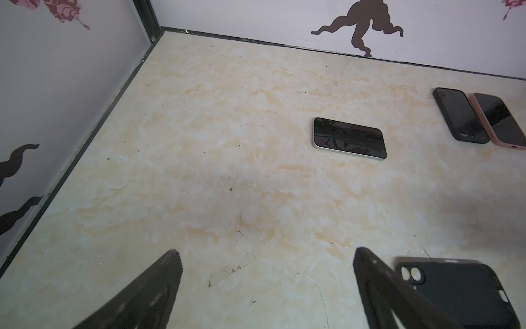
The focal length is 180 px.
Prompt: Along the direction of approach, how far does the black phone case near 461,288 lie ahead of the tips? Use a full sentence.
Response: The gripper's remaining advance to be level with the black phone case near 461,288 is 9 centimetres.

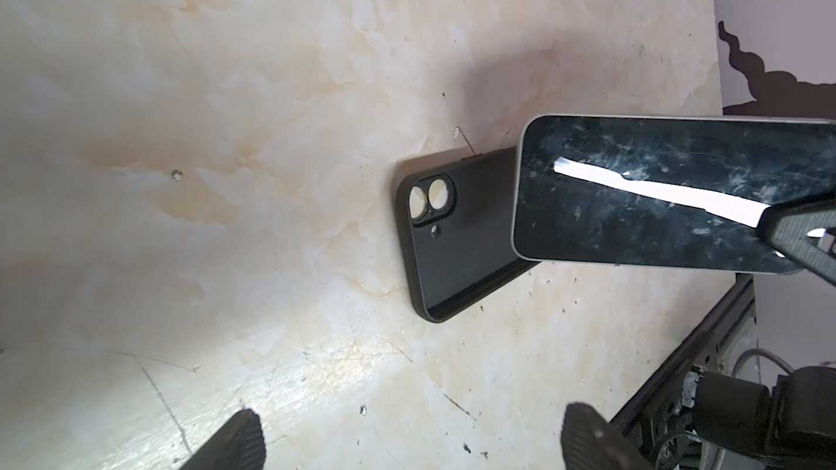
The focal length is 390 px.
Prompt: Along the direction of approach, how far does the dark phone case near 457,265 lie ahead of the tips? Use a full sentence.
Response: The gripper's remaining advance to be level with the dark phone case near 457,265 is 12 centimetres.

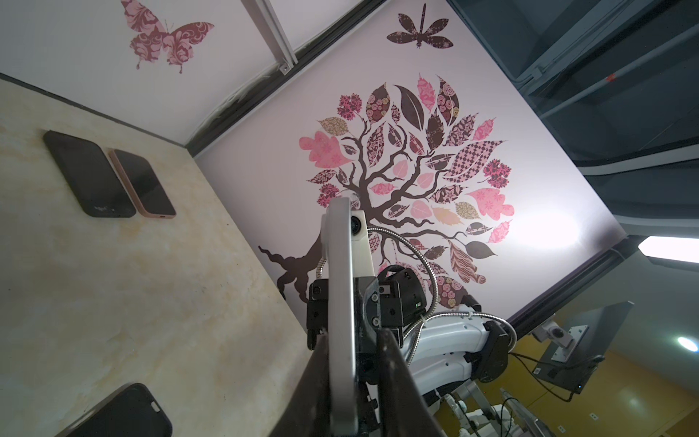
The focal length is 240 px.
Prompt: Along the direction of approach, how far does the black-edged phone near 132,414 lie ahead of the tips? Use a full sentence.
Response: The gripper's remaining advance to be level with the black-edged phone near 132,414 is 9 centimetres.

